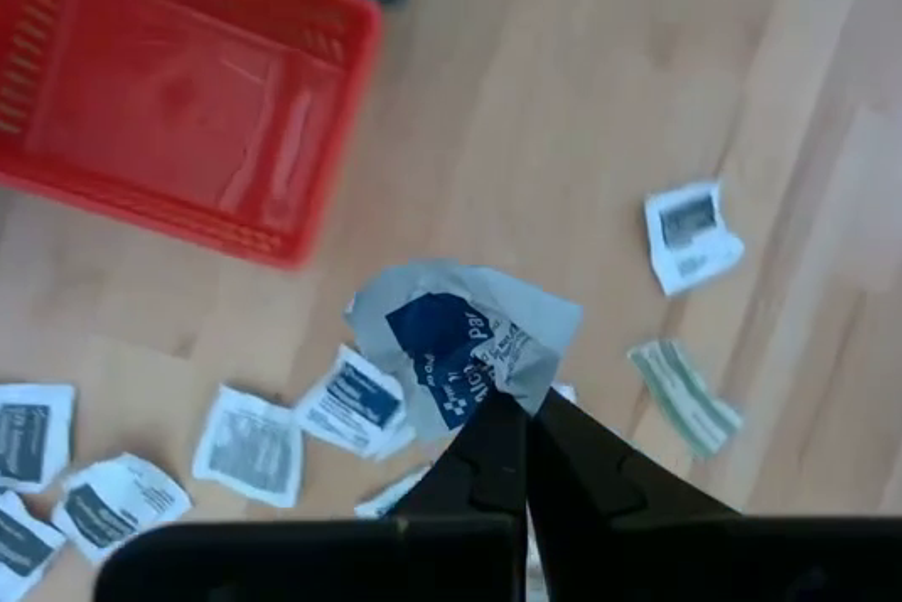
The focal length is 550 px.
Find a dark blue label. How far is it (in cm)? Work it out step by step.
Pixel: (437, 324)
Edges: (414, 374), (491, 334)
Span in the image = sqrt((491 - 414)**2 + (374 - 334)**2) = 87 px
Actual span ~ 1.8 cm
Depth = focal length * actual span / span in the image = 550 * 1.8 / 87 = 11.4 cm
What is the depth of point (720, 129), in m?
0.304
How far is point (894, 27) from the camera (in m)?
0.317
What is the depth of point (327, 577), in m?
0.036
